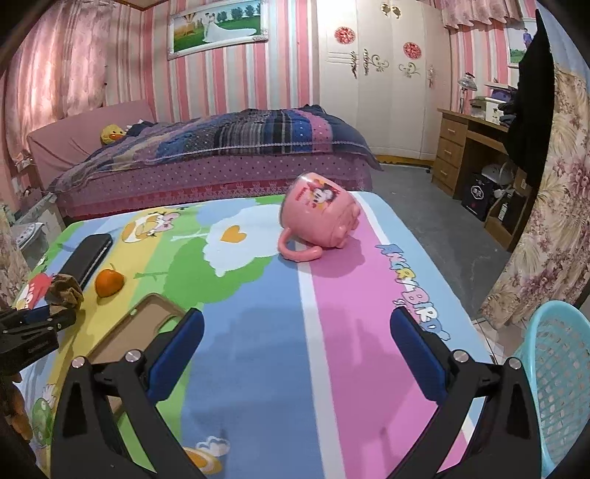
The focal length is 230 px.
What's the minimum gripper opening that fits around the pink mug? A rough figure will do. Write numbers in words.
eighty millimetres
How far does the pink mug lie from the point of view of this shot? A rough figure will do. Write numbers in words.
two hundred thirty-two millimetres
